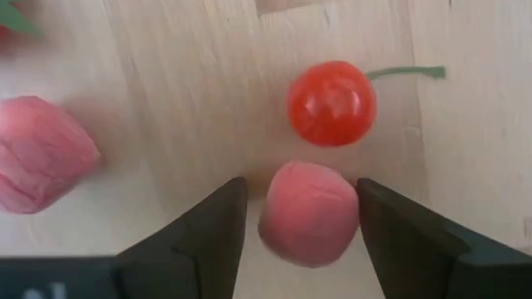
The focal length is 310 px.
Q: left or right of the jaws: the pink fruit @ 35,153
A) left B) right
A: A
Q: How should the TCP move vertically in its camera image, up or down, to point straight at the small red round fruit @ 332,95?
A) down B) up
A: B
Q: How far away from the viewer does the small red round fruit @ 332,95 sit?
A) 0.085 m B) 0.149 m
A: A
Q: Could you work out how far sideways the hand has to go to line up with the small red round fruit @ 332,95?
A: right by 0.004 m
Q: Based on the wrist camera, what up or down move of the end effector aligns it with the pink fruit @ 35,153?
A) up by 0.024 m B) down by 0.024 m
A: A
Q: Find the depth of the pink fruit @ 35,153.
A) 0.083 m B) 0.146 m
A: A
